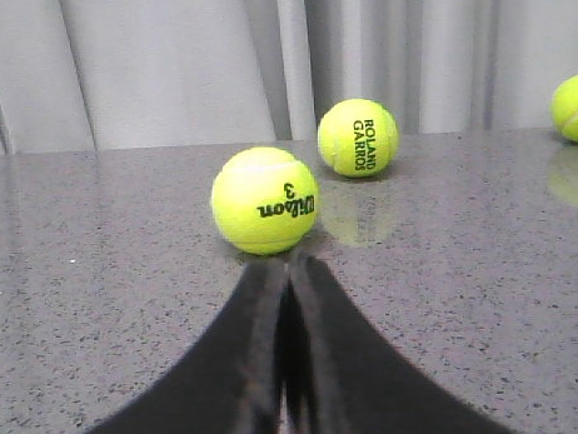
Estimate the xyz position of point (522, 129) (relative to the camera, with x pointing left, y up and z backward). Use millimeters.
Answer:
(-249, 94, -654)

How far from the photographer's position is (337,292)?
0.105m

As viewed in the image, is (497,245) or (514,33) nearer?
(497,245)

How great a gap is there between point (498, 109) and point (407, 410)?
65.5 cm

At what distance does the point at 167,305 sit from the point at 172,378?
11.09 inches

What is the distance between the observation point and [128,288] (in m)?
0.375

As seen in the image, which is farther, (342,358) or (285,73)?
(285,73)

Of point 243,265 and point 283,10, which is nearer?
point 243,265

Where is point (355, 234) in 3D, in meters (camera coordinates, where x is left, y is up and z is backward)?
(-0.046, -0.012, -0.427)

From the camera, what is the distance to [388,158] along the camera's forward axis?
0.526 m

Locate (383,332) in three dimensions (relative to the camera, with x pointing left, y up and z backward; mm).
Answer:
(-47, -57, -314)

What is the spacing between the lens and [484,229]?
421 millimetres

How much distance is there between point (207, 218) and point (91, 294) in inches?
4.84

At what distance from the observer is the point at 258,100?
64.9cm

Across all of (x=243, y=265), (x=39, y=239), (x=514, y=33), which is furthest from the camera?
(x=514, y=33)

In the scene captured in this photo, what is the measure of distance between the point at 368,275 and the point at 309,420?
0.288 metres

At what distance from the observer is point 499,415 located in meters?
0.254

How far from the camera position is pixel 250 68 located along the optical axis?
634mm

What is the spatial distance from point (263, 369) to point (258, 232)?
29.3 cm

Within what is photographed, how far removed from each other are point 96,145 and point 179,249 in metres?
0.316

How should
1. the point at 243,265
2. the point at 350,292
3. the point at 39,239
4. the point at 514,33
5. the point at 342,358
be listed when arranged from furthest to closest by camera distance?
the point at 514,33, the point at 39,239, the point at 243,265, the point at 350,292, the point at 342,358

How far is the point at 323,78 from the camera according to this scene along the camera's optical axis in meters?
0.656

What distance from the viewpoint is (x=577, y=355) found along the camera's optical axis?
0.287 metres
